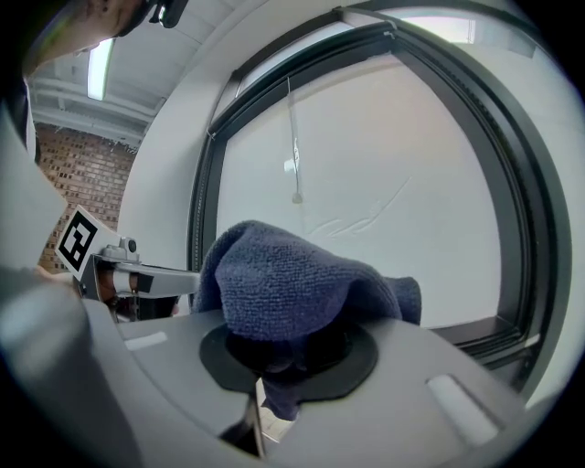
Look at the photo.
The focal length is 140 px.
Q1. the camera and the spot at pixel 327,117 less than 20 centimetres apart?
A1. No

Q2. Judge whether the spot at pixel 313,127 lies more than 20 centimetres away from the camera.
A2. Yes

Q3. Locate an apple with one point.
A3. No apple in this image

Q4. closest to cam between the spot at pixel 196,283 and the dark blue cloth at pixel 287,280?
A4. The dark blue cloth at pixel 287,280

